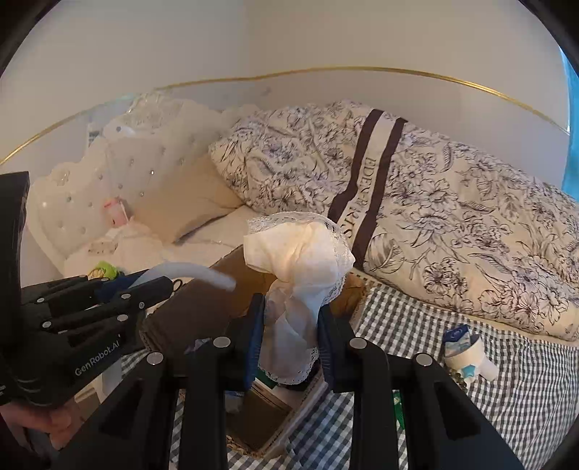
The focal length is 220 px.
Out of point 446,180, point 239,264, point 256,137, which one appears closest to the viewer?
point 239,264

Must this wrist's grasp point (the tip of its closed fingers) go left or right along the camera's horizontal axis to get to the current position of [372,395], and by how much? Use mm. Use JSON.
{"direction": "right", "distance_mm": 23}

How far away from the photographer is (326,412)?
26.3 centimetres

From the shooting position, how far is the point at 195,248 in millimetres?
630

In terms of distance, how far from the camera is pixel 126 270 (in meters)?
0.551

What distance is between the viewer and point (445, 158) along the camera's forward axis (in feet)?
1.791

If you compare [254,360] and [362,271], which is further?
[362,271]

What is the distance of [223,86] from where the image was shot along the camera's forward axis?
1.117m

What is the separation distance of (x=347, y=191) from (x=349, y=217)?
0.196 meters

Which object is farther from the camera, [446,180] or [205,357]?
[446,180]

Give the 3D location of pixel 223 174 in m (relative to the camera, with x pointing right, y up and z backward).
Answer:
(-0.242, 0.250, -0.769)

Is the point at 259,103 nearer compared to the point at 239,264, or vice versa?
the point at 239,264

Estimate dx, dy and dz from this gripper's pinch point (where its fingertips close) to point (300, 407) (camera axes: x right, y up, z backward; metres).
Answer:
(0.011, -0.128, -0.050)

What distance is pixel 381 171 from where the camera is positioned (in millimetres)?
621

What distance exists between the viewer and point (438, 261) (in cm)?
41.2

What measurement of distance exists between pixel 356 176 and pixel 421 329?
0.493m

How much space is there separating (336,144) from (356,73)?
0.642 metres

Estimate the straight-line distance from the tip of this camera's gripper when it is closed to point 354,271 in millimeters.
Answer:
413

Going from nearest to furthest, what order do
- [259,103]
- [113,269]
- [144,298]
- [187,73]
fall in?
[144,298] < [113,269] < [187,73] < [259,103]

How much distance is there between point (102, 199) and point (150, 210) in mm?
287

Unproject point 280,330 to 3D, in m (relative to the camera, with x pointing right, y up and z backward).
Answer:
(-0.004, -0.044, -0.107)

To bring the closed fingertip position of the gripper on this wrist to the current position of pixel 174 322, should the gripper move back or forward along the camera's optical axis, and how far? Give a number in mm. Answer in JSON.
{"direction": "forward", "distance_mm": 160}

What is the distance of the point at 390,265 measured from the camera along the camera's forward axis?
0.443 meters

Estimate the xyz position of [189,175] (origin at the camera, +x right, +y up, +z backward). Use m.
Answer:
(-0.400, 0.271, -0.805)

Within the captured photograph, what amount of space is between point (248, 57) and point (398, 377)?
5.798 feet

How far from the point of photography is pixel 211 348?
7.3cm

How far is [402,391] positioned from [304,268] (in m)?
0.071
